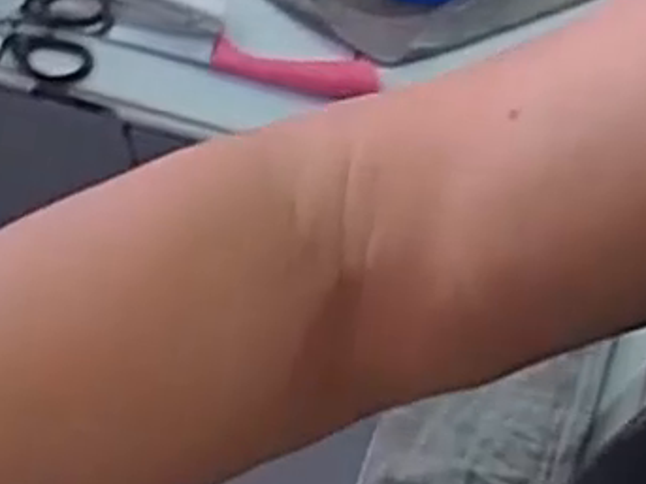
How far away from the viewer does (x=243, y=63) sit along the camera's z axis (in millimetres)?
708

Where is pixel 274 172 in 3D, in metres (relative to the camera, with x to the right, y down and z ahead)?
(-0.014, -0.019, 0.335)

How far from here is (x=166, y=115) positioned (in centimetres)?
70.1

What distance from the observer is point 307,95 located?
70.2 cm

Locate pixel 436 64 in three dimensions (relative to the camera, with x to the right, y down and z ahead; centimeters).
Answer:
(6.5, -10.2, 70.4)

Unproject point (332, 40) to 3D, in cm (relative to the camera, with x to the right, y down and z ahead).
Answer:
(0.5, -11.8, 71.0)

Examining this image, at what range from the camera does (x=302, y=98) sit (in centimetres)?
70.0

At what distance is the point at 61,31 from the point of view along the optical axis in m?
0.721

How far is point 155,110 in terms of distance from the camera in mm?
703

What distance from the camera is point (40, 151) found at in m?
0.826

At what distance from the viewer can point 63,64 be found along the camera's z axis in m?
0.707

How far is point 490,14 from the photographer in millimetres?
715
